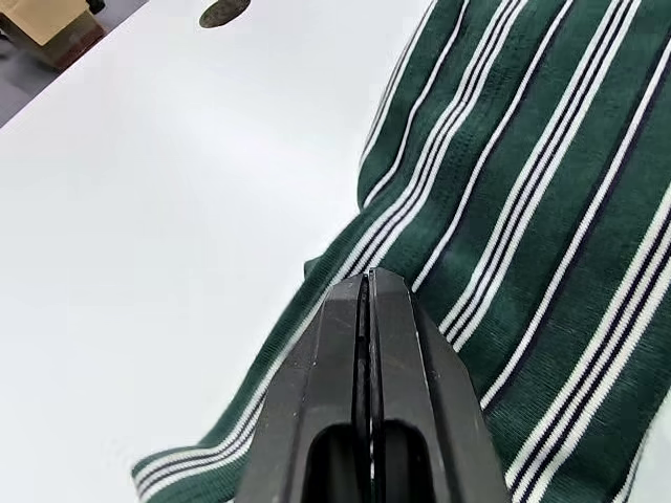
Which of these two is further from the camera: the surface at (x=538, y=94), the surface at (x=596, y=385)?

the surface at (x=538, y=94)

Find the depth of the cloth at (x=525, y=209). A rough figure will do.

10 cm

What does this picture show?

A dark gripper is positioned over a green striped cloth lying on a white table.

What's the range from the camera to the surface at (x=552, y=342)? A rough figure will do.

9 cm

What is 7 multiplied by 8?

7 multiplied by 8 is 56.

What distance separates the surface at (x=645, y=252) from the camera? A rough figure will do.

8 cm

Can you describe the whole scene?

A dark green fabric with white and dark stripes is spread over a white tabletop, with a dark two-fingered gripper reaching in from the bottom edge. A dark oval shows near the top of the table. In the top left corner, beyond the table's edge, there is a brown cardboard box.

